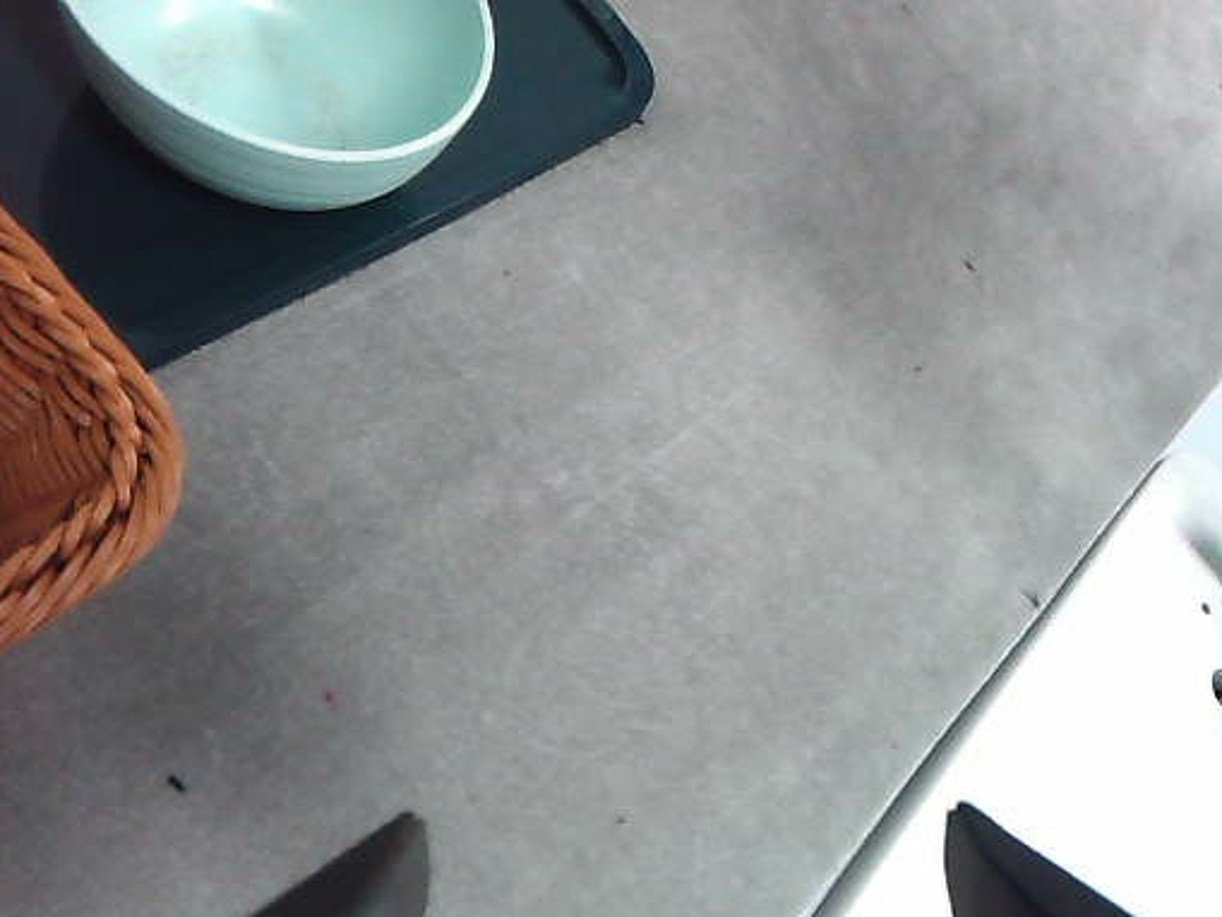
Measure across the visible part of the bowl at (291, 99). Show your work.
True span ≈ 9.9 cm
Opposite edges: (109, 105), (478, 105)
Span in pixels = 478 - 109 = 369 px
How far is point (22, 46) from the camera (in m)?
0.32
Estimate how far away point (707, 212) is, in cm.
43.4
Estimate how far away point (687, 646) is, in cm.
36.1
